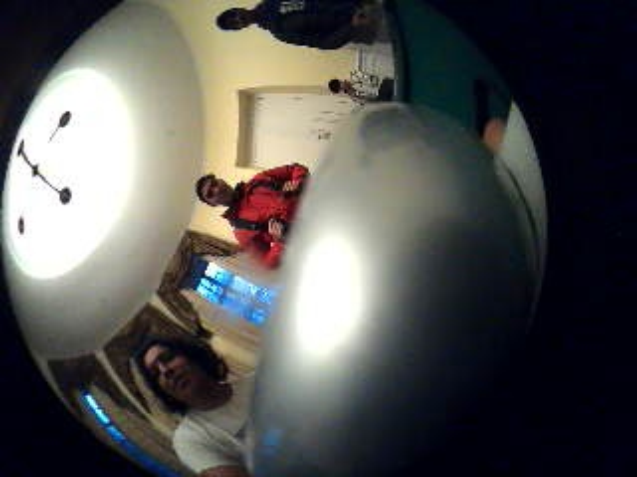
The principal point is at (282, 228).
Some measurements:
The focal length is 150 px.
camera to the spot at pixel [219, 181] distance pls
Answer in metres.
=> About 0.97 m from the camera.
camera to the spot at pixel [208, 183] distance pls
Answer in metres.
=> About 0.94 m from the camera.
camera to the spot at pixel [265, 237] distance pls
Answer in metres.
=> About 0.94 m from the camera.
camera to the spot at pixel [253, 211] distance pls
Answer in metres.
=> About 0.92 m from the camera.
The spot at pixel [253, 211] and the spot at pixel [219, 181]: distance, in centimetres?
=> Close to 33 cm.
